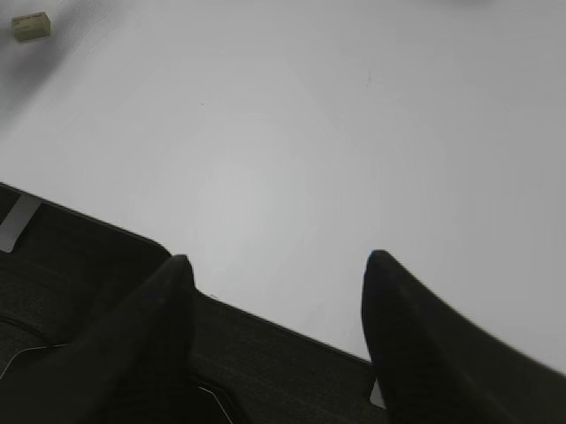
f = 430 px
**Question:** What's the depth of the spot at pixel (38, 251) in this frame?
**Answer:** 40.9 inches

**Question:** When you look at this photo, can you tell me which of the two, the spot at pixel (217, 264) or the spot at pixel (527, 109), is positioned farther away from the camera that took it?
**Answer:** The spot at pixel (527, 109)

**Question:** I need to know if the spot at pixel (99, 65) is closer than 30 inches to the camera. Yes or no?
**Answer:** Yes

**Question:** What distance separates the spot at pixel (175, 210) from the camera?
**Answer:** 13.4 inches

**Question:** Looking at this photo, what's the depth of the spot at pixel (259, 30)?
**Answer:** 16.5 inches

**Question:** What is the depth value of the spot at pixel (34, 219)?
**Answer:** 42.2 inches

